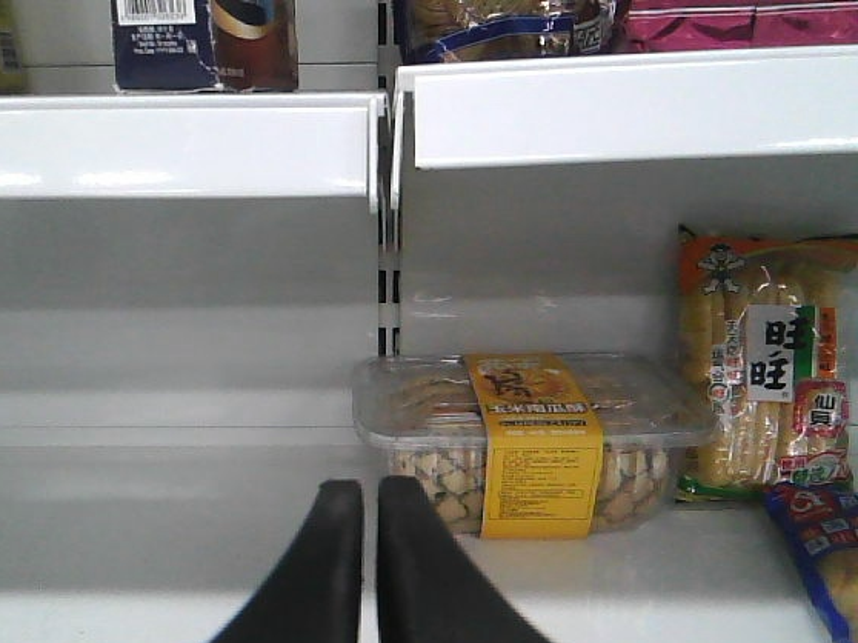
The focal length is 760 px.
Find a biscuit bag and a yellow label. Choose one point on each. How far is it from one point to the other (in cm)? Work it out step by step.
Biscuit bag: pixel (768, 303), depth ~ 55.0 cm
Yellow label: pixel (542, 422), depth ~ 47.8 cm
Gap in the image plane ~ 19.4 cm
Depth gap = 55.0 - 47.8 = 7.2 cm
Total distance = sqrt(gap in the image plane**2 + depth gap**2) = sqrt(19.4**2 + 7.2**2) = 20.7 cm
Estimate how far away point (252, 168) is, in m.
0.243
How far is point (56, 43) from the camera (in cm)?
55.9
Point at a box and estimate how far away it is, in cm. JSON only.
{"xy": [415, 406], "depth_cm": 51.9}
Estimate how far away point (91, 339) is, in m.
0.635
